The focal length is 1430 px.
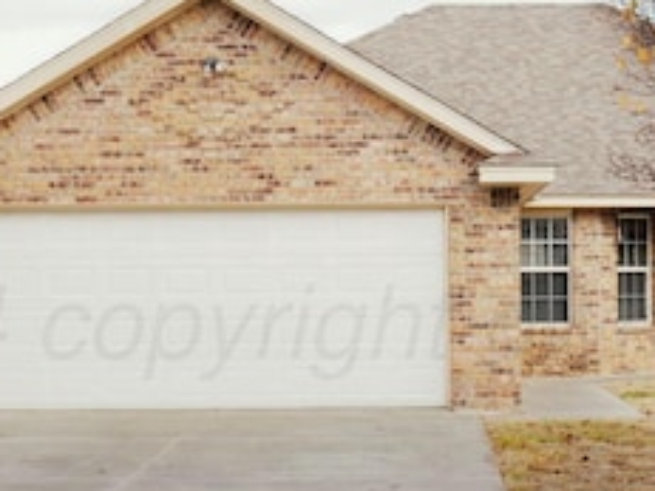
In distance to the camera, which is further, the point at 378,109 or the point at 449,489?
the point at 378,109

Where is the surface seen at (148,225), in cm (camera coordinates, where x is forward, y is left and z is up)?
(1702, 208, 22)

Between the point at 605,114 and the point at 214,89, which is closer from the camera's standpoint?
the point at 214,89

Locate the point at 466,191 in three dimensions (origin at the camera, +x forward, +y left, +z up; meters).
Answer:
(16.69, -1.62, 0.63)

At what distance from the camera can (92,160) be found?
16.9m

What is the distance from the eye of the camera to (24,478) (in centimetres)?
1222

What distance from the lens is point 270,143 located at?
659 inches

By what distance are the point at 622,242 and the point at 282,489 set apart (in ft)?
41.6

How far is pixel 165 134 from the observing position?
16860 millimetres

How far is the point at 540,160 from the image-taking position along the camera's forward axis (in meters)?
23.0

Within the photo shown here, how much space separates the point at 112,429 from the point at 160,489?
397 centimetres

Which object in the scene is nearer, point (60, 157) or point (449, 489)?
point (449, 489)

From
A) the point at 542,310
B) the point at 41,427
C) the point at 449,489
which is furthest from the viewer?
the point at 542,310

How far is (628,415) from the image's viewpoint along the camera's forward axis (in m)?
16.4

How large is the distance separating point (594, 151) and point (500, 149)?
712cm

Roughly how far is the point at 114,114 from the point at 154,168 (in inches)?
30.3

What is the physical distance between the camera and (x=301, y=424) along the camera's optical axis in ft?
51.3

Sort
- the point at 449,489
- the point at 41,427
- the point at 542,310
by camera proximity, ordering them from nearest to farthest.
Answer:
the point at 449,489
the point at 41,427
the point at 542,310

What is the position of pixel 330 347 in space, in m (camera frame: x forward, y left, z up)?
(16.91, -0.04, -1.21)

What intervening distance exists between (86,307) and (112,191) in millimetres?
1405

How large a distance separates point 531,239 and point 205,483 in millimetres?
11623

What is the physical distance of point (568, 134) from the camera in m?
23.8

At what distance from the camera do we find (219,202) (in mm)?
16816
